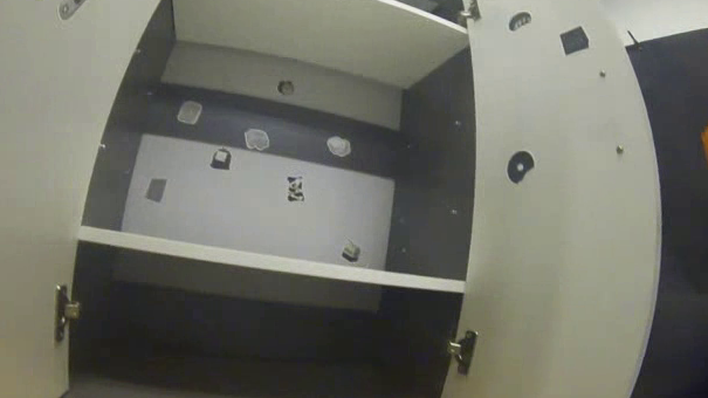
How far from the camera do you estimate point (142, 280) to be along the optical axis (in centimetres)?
51.9

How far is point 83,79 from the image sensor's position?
24.1 cm

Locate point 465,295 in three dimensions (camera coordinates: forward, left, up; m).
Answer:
(0.460, -0.149, -0.138)

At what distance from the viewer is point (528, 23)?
16.75 inches

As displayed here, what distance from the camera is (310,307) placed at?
621mm

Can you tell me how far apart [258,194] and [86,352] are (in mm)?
414

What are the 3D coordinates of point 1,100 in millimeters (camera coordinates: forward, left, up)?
(133, 191, 74)

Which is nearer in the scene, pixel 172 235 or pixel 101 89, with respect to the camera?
pixel 101 89

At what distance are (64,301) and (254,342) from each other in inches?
15.06

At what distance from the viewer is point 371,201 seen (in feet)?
2.40

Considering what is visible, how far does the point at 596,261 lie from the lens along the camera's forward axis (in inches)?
11.64

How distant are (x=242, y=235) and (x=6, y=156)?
1.622 feet

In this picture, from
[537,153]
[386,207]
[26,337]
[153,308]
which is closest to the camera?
[26,337]

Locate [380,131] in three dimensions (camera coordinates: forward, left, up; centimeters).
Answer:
(75.4, -5.7, 15.6)

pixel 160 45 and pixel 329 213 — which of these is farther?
pixel 329 213

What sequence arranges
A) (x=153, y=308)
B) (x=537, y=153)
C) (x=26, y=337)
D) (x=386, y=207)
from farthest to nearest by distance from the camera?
(x=386, y=207), (x=153, y=308), (x=537, y=153), (x=26, y=337)

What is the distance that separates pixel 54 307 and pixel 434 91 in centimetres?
68.6

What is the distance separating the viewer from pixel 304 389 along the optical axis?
1.535ft

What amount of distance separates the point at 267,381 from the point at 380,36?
26.17 inches

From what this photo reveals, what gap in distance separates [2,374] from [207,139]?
54.8 cm

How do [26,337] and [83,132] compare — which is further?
[83,132]

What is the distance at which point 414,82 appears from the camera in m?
0.75

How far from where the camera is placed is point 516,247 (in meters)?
0.40
